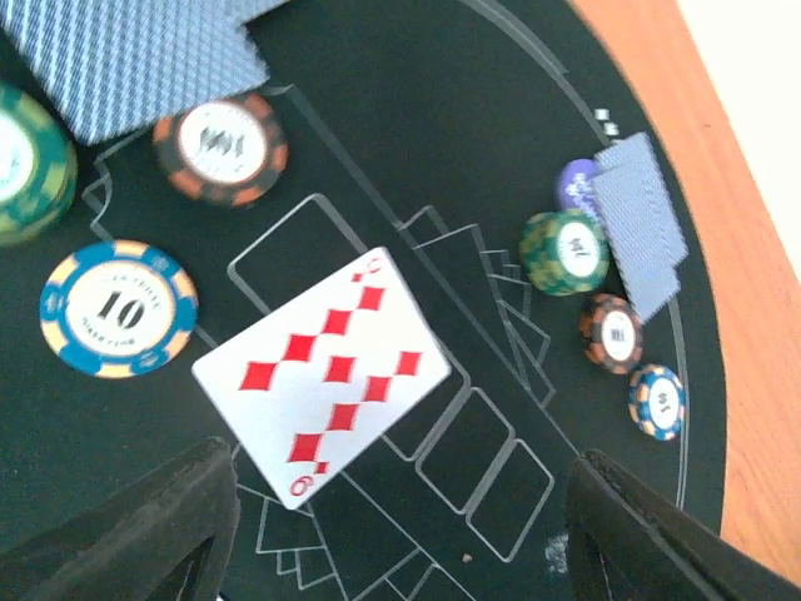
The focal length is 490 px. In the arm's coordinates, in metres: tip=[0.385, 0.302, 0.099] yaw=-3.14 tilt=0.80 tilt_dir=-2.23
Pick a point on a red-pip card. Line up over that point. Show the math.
Red-pip card: pixel (316, 381)
Spot straight below the gripper: (271, 429)
Offset right in the image: about 0.016 m
Offset up in the image: about 0.017 m
Image right, in the arm's axes = (cos(yaw), sin(yaw)) = (cos(-3.14), sin(-3.14)) = (-1.000, -0.002)
Image up, in the arm's axes = (-sin(yaw), cos(yaw)) = (0.002, -1.000)
Move = offset right * image right + offset up * image up = 0.016 * (-1.000, -0.002) + 0.017 * (0.002, -1.000) = (-0.016, -0.017) m
Goal = tip + move = (0.385, 0.302) + (-0.016, -0.017) = (0.369, 0.285) m
Distance to move = sqrt((-0.016)^2 + (-0.017)^2) = 0.023 m
Lined up already (within 0.02 m)? 0.023 >= 0.02, so no
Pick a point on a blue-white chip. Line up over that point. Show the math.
Blue-white chip: pixel (118, 303)
Spot straight below the gripper: (271, 429)
Offset right in the image: about -0.050 m
Offset up in the image: about 0.039 m
Image right, in the arm's axes = (cos(yaw), sin(yaw)) = (cos(-3.14), sin(-3.14)) = (-1.000, -0.002)
Image up, in the arm's axes = (-sin(yaw), cos(yaw)) = (0.002, -1.000)
Move = offset right * image right + offset up * image up = -0.050 * (-1.000, -0.002) + 0.039 * (0.002, -1.000) = (0.050, -0.039) m
Goal = tip + move = (0.385, 0.302) + (0.050, -0.039) = (0.435, 0.263) m
Distance to move = sqrt(0.050^2 + (-0.039)^2) = 0.063 m
Lined up already (within 0.02 m)? 0.063 >= 0.02, so no
